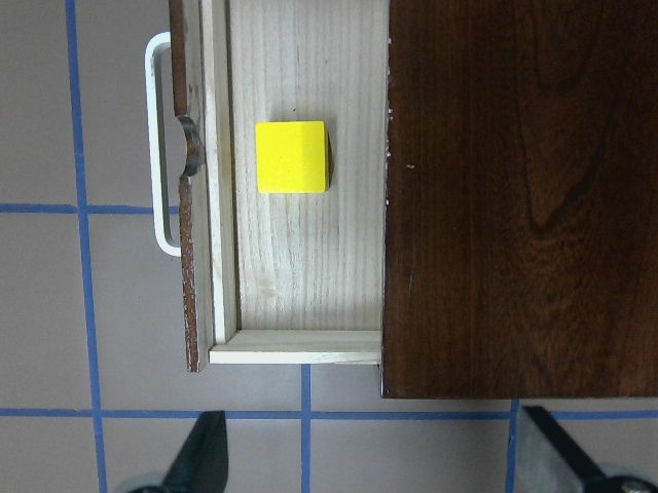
Query: would 400 millimeters of forward travel leave the gripper short of the pale handle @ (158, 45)
Result: No.
Query: how far forward must the claw go to be level with the block
Use mm. Roughly is fine.
Result: Around 188 millimeters.
Query: The pale handle — how much sideways and how much up or down to line up, in mm? Roughly is fine.
Result: 140 millimeters left and 183 millimeters up.
Query: Which way to the block from the tool tip, left or right?
Result: Left.
